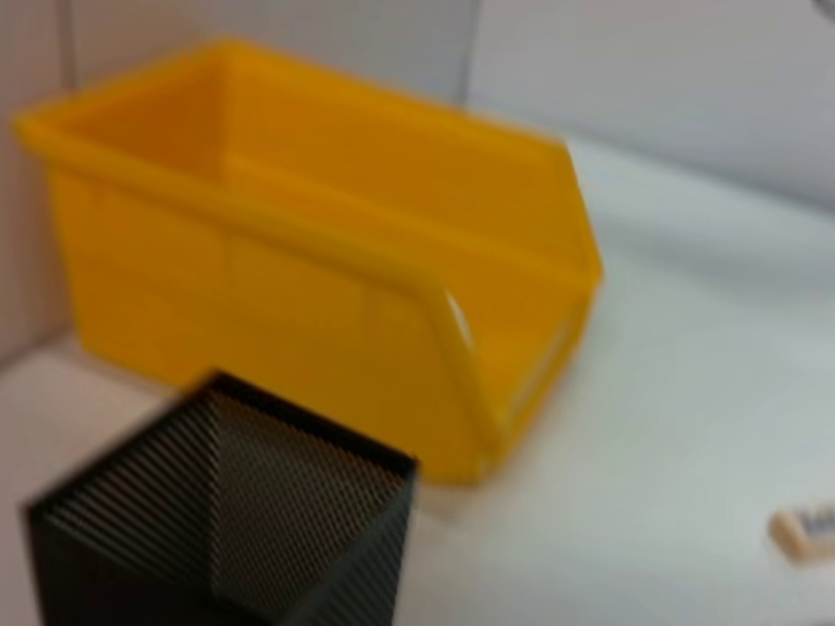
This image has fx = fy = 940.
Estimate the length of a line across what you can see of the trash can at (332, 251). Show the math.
Physical span ≈ 24.9 cm
Opposite edges: (17, 134), (577, 343)
Span in pixels = √((577 − 17)² + (343 − 134)²) = 598 px
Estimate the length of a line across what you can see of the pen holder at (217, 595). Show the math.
Physical span ≈ 9.5 cm
Opposite edges: (31, 554), (403, 554)
Span in pixels = 403 − 31 = 372 px
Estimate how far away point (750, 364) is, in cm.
51.3
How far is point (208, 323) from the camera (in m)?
0.390
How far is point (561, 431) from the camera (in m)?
0.445
